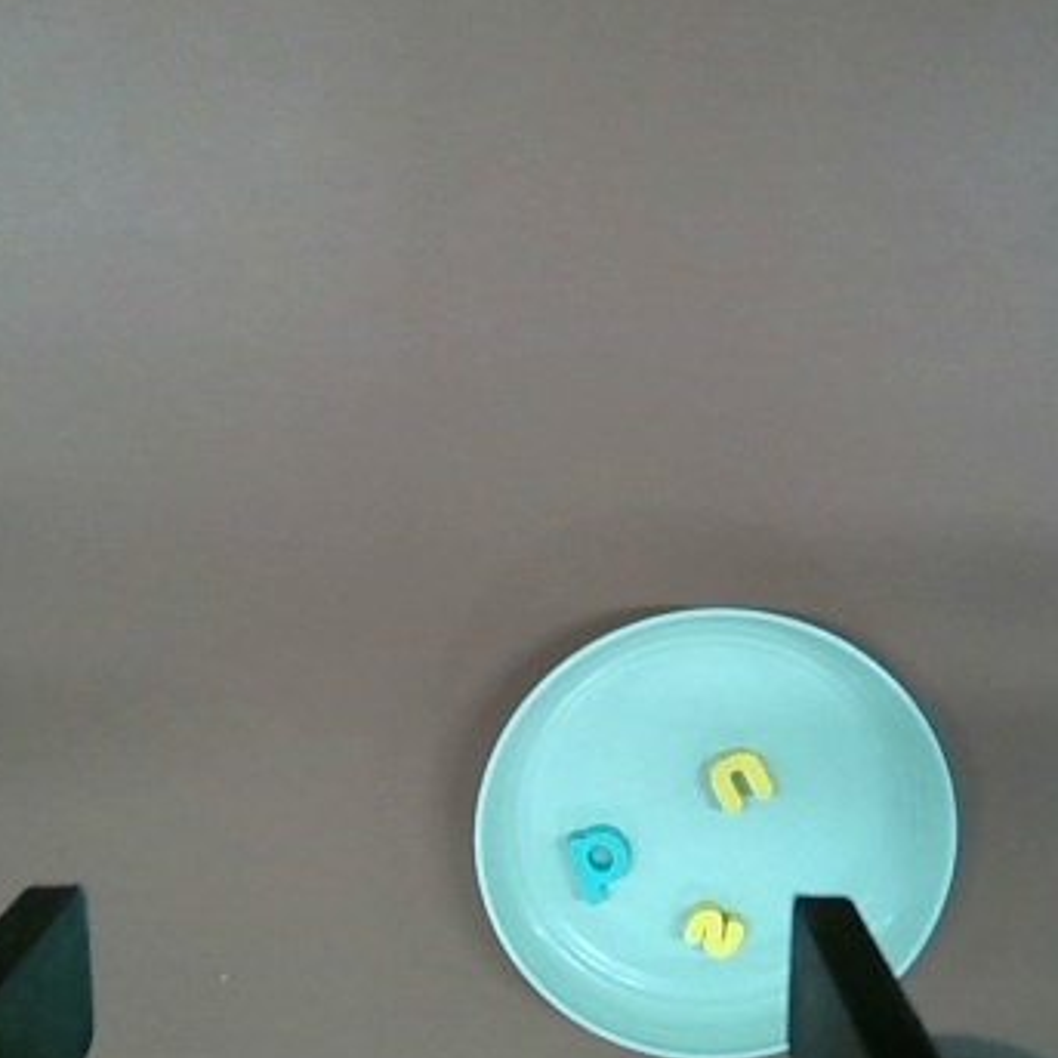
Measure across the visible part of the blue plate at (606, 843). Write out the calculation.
Real size ≈ 19.7 cm
Edge pixels: (516, 964), (905, 698)
Size in pixels = sqrt((905 - 516)^2 + (964 - 698)^2) = 471 px
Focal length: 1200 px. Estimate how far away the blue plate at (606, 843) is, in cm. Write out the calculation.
Depth = focal length * real size / size in pixels = 1200 * 19.7 / 471 = 50.2 cm
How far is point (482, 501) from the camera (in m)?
0.495
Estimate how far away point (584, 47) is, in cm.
46.8
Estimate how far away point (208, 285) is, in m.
0.484
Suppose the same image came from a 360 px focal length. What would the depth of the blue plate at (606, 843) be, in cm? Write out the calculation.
Depth = focal length * real size / size in pixels = 360 * 19.7 / 471 = 15.1 cm
